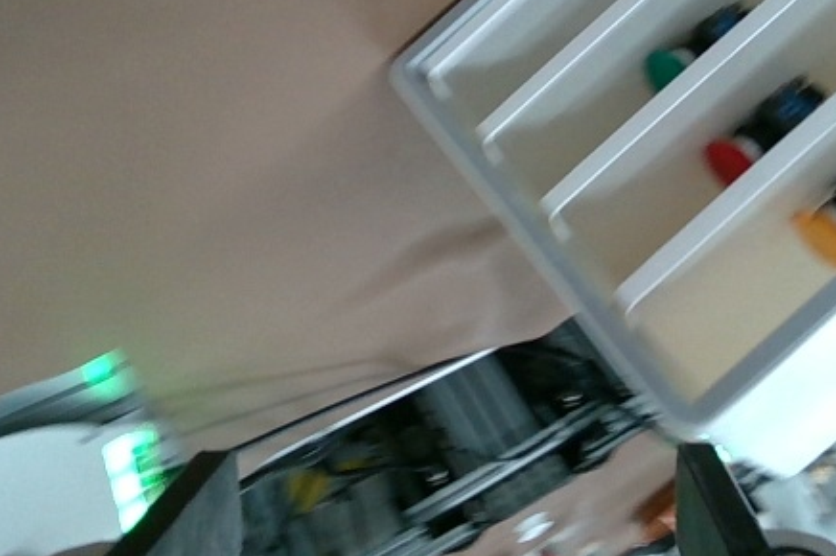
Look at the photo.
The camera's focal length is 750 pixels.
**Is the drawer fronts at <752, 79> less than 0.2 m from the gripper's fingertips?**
No.

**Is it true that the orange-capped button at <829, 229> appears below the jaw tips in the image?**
No.

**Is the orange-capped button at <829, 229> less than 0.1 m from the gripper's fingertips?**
No.

